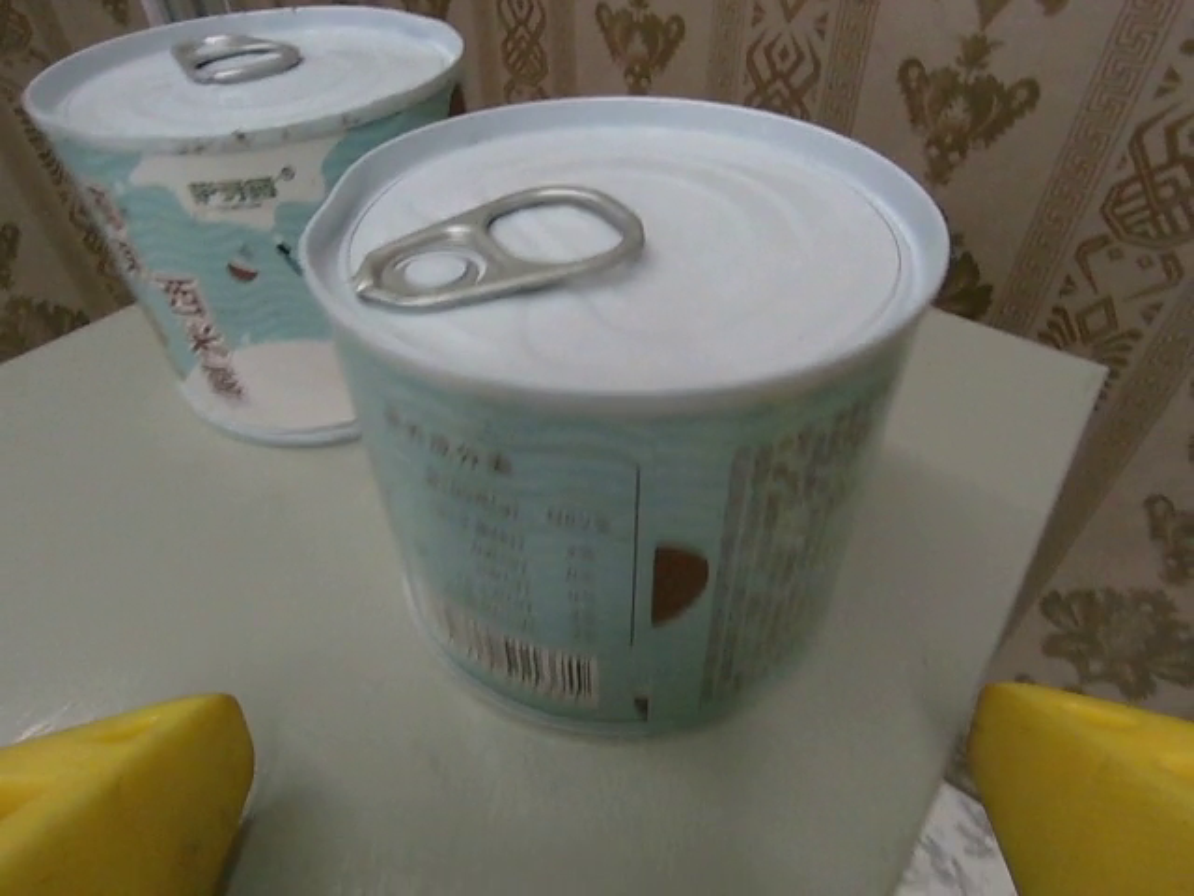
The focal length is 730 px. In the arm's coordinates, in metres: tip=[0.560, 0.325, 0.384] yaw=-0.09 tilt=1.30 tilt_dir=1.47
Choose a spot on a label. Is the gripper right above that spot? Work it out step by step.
Label: at (541, 560)
Where the gripper would land: (611, 725)
Offset right in the image ≈ -0.008 m
Offset up in the image ≈ 0.004 m
Image right, in the arm's axes = (cos(yaw), sin(yaw)) = (cos(-0.09), sin(-0.09)) = (0.996, -0.090)
Image up, in the arm's axes = (-sin(yaw), cos(yaw)) = (0.090, 0.996)
Move = offset right × image right + offset up × image up = -0.008 × (0.996, -0.090) + 0.004 × (0.090, 0.996) = (-0.008, 0.005) m
Goal = tip + move = (0.560, 0.325) + (-0.008, 0.005) = (0.552, 0.330) m
Length of the move = √((-0.008)² + 0.005²) = 0.009 m
Lined up (within 0.02 m)? 0.009 < 0.02, so yes
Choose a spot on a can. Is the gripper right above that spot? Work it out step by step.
Can: at (635, 280)
Where the gripper would land: (611, 725)
Offset right in the image ≈ 0.002 m
Offset up in the image ≈ 0.022 m
Image right, in the arm's axes = (cos(yaw), sin(yaw)) = (cos(-0.09), sin(-0.09)) = (0.996, -0.090)
Image up, in the arm's axes = (-sin(yaw), cos(yaw)) = (0.090, 0.996)
Move = offset right × image right + offset up × image up = 0.002 × (0.996, -0.090) + 0.022 × (0.090, 0.996) = (0.004, 0.022) m
Goal = tip + move = (0.560, 0.325) + (0.004, 0.022) = (0.564, 0.347) m
Length of the move = √(0.004² + 0.022²) = 0.022 m
Lined up (within 0.02 m)? 0.022 ≥ 0.02, so no
